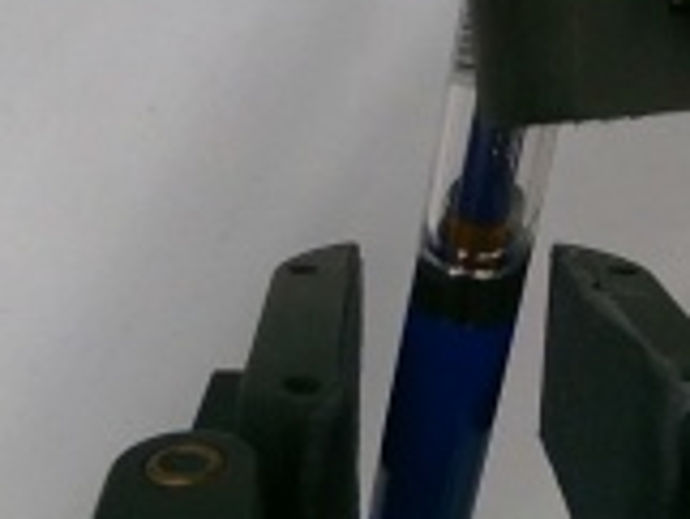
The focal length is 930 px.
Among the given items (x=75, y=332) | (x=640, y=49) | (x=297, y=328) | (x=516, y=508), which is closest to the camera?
(x=640, y=49)

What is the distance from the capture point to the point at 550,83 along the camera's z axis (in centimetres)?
6.8

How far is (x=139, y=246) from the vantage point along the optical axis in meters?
0.229

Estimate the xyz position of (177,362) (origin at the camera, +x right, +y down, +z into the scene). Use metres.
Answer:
(-0.039, 0.024, 0.220)

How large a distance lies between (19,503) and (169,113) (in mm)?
100

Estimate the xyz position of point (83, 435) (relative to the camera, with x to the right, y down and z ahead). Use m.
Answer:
(-0.060, 0.041, 0.217)

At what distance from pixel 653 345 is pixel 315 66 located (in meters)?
0.168

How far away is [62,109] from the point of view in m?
0.241

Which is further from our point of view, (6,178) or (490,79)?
(6,178)

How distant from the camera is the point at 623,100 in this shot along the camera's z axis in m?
0.067

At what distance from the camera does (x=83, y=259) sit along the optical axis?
0.229 meters

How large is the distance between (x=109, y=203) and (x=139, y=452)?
16.7cm

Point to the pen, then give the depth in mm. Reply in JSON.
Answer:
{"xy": [443, 379], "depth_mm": 93}

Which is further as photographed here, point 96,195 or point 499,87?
point 96,195

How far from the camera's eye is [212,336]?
221 mm

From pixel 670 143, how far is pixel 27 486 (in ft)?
0.565

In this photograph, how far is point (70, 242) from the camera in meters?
0.231

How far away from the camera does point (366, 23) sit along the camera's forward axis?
24.1 centimetres
